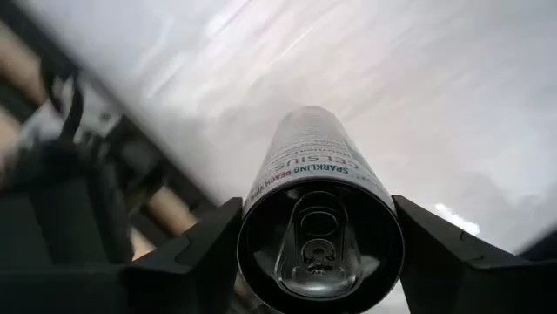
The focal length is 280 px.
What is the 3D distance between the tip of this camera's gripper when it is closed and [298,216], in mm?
26

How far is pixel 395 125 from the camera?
0.282 metres

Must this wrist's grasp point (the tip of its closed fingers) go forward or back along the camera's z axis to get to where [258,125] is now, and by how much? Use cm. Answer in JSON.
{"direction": "forward", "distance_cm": 16.6}

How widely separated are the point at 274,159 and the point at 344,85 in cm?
18.6

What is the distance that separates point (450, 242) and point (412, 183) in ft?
0.829

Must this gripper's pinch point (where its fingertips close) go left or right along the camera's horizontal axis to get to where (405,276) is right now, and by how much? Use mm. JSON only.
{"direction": "right", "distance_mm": 26}

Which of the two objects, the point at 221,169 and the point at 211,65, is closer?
the point at 211,65

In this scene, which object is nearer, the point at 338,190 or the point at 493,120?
the point at 338,190

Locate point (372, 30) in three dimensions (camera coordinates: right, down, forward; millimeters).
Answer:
(84, -119, 257)

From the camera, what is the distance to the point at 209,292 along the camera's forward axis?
0.065m

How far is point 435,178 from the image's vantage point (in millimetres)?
300

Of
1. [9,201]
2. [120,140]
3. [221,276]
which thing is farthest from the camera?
[120,140]

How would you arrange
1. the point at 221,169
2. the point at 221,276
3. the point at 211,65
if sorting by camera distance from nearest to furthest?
the point at 221,276 → the point at 211,65 → the point at 221,169

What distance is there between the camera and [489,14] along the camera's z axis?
0.848 feet

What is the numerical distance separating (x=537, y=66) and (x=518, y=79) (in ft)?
0.067

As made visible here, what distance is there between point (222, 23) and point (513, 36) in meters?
0.273

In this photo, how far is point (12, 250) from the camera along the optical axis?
0.109 m

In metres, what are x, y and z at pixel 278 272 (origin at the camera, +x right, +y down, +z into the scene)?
(-0.001, 0.035, 0.086)

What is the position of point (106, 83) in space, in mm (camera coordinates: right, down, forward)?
(-161, -70, 257)

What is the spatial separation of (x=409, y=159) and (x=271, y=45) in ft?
0.589

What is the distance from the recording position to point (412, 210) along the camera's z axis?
3.52 inches

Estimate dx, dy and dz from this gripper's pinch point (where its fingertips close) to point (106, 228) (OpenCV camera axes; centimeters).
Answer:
(-10.1, 1.7, 3.6)

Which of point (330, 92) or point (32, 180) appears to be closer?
point (32, 180)

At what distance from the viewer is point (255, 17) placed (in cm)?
24.9

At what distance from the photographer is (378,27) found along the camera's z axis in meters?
0.257

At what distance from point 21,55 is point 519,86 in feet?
1.532

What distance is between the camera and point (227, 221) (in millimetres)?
82
